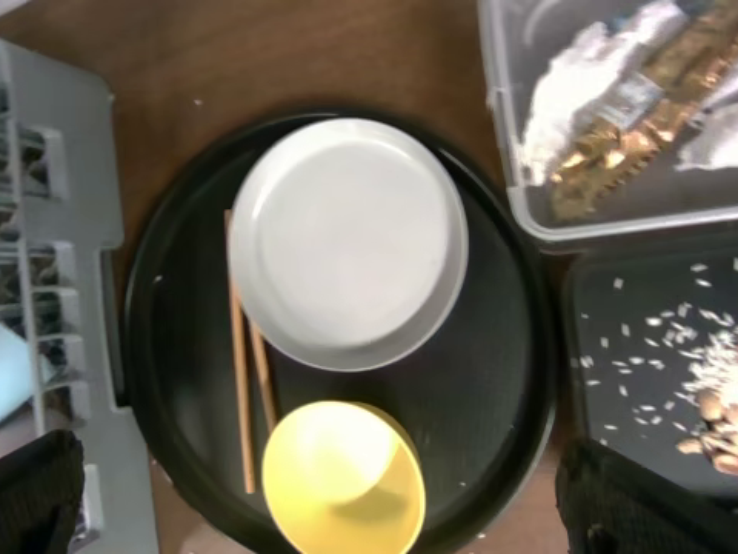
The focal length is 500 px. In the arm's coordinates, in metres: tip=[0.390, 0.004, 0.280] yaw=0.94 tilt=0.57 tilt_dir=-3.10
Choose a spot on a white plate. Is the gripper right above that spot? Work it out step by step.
White plate: at (349, 231)
Going straight down, the gripper lands at: (465, 329)
Offset right in the image ≈ -0.087 m
Offset up in the image ≈ 0.072 m
Image right, in the arm's axes = (cos(yaw), sin(yaw)) = (cos(0.94), sin(0.94)) = (0.590, 0.808)
Image up, in the arm's axes = (-sin(yaw), cos(yaw)) = (-0.808, 0.590)
Move = offset right * image right + offset up * image up = -0.087 * (0.590, 0.808) + 0.072 * (-0.808, 0.590) = (-0.110, -0.028) m
New position = tip + move = (0.390, 0.004) + (-0.110, -0.028) = (0.280, -0.024) m
Length of the move = sqrt((-0.110)^2 + (-0.028)^2) = 0.114 m
Lined up (within 0.02 m)? 0.114 >= 0.02, so no
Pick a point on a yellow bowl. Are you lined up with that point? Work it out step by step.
Yellow bowl: at (343, 482)
Going straight down, the gripper lands at: (465, 329)
Offset right in the image ≈ -0.092 m
Offset up in the image ≈ -0.124 m
Image right, in the arm's axes = (cos(yaw), sin(yaw)) = (cos(0.94), sin(0.94)) = (0.590, 0.808)
Image up, in the arm's axes = (-sin(yaw), cos(yaw)) = (-0.808, 0.590)
Move = offset right * image right + offset up * image up = -0.092 * (0.590, 0.808) + (-0.124) * (-0.808, 0.590) = (0.046, -0.147) m
New position = tip + move = (0.390, 0.004) + (0.046, -0.147) = (0.436, -0.143) m
Length of the move = sqrt(0.046^2 + (-0.147)^2) = 0.154 m
Lined up (within 0.02 m)? 0.154 >= 0.02, so no
